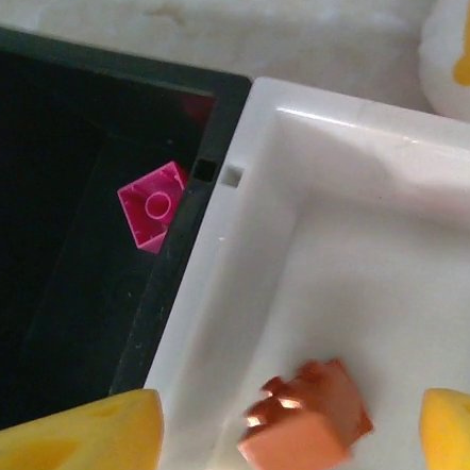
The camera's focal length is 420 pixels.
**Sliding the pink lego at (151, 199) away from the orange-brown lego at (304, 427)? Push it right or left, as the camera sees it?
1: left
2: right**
1

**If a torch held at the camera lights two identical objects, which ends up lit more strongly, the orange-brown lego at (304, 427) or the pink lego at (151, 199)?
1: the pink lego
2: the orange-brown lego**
2

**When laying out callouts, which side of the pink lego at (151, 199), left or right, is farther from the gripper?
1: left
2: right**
1

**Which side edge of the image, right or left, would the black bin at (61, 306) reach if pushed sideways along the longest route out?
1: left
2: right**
2

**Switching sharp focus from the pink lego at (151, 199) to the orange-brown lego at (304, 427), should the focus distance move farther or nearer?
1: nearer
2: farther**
1

